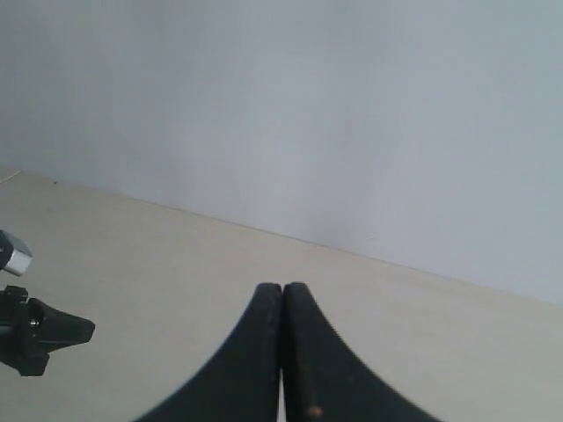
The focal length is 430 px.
The range from the camera to the surface at 545,290 is 27 in.
As for the surface at 272,32 and the surface at 324,259, the farther away is the surface at 324,259.
From the viewpoint of this photo, the surface at 366,82 is 24 in away.
The surface at 492,255 and the surface at 324,259 are 11 in apart.
Between the surface at 215,309 and the surface at 223,72, the distance is 15 in.
